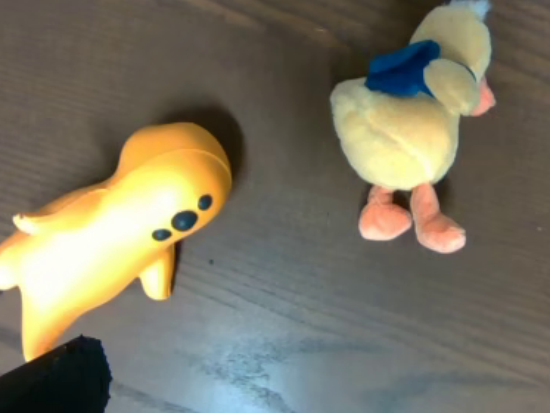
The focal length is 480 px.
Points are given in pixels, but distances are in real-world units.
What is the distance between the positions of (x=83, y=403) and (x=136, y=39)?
0.904ft

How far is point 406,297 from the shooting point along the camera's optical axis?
0.303 meters

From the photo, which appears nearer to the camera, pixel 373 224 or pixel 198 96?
pixel 373 224

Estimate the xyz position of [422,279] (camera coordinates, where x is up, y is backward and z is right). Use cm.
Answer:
(-4.7, -30.2, 9.5)

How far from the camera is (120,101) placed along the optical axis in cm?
32.1

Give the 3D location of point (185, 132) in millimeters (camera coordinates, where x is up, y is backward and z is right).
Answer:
(41, -266, -48)

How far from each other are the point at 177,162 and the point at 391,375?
18.8cm

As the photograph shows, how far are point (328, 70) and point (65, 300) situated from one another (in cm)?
20.4

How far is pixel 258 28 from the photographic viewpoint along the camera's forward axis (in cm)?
31.4

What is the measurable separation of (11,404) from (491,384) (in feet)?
0.978

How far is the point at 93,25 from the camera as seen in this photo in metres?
0.324

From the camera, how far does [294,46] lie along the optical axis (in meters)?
0.312

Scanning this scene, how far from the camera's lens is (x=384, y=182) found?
0.265m

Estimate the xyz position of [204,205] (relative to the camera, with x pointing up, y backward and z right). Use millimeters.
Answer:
(1, -258, -36)

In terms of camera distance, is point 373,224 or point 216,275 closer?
point 373,224

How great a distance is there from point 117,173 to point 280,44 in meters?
0.133

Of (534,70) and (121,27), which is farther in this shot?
(121,27)

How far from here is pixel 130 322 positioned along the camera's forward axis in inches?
12.54

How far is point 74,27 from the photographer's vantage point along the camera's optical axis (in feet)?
1.065

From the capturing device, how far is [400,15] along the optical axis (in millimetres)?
306

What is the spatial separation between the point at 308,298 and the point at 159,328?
0.318 feet
